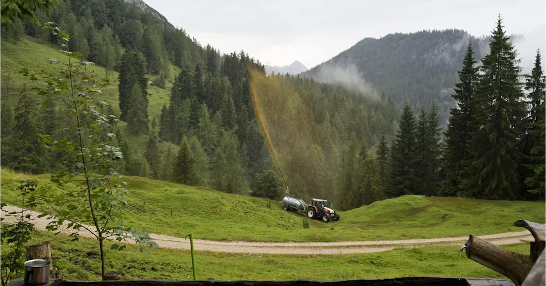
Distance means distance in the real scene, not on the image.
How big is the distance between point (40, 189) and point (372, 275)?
13.3 m

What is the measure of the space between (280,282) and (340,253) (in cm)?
1979

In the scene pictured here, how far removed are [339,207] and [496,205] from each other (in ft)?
125

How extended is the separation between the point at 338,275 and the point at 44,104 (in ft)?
41.2

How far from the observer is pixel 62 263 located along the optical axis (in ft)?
40.6

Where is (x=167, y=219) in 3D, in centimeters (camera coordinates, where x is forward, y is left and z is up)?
(3120, 882, -641)

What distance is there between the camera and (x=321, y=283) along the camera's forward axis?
15.1ft

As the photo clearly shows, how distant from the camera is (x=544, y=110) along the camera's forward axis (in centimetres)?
4794

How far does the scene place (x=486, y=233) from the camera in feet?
97.8

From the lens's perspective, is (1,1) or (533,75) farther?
(533,75)

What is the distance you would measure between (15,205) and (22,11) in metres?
19.4

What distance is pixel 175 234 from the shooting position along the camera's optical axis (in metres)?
26.0

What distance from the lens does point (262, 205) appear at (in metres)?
47.8

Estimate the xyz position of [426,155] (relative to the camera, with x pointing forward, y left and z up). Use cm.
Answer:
(6231, -2564, -213)

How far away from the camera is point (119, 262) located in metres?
14.3

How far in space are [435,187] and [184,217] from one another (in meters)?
44.8

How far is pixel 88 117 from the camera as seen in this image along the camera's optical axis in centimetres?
710

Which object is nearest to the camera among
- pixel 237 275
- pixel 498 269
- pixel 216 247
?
pixel 498 269

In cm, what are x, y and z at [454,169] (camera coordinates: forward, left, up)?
(5419, -2632, -377)

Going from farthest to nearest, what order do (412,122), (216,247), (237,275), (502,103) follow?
(412,122) → (502,103) → (216,247) → (237,275)

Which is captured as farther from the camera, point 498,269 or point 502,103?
point 502,103

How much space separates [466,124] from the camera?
53406mm

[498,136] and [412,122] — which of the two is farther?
[412,122]
